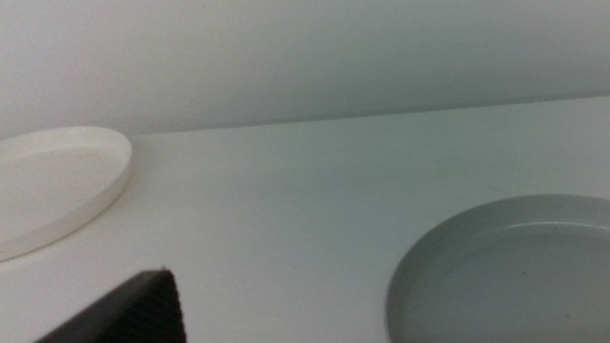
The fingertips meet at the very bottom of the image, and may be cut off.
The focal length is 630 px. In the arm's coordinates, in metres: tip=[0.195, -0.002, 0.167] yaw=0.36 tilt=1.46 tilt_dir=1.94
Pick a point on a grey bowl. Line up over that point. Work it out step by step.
Grey bowl: pixel (548, 294)
Going straight down, the gripper lands: below the picture
Offset right in the picture ≈ 0.061 m
Offset up in the picture ≈ 0.199 m
Picture right, in the arm's axes = (cos(yaw), sin(yaw)) = (cos(0.36), sin(0.36)) = (0.936, 0.352)
Picture up, in the arm's axes = (-sin(yaw), cos(yaw)) = (-0.352, 0.936)
Move = offset right × picture right + offset up × picture up = 0.061 × (0.936, 0.352) + 0.199 × (-0.352, 0.936) = (-0.013, 0.208) m
Goal = tip + move = (0.195, -0.002) + (-0.013, 0.208) = (0.182, 0.206) m
Length of the move = √((-0.013)² + 0.208²) = 0.208 m
Lined up to begin with (within 0.02 m)? 0.208 ≥ 0.02, so no
